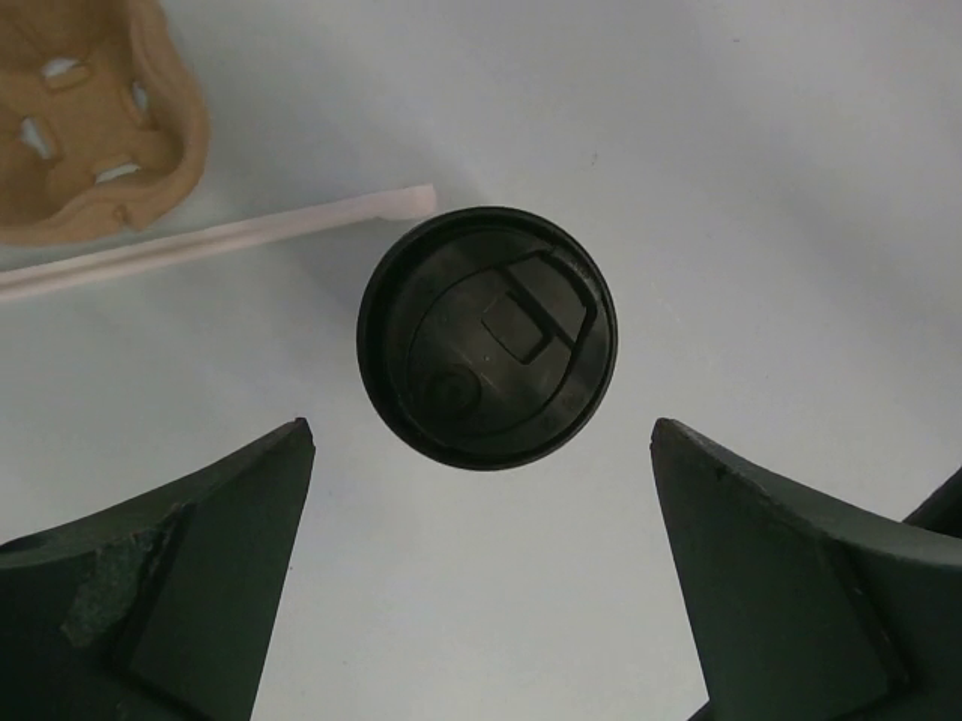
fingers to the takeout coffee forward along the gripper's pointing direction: 0.037m
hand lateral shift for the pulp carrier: left: 0.164m
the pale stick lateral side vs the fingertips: left
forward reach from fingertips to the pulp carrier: 0.149m
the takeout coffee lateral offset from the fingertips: right: 0.002m
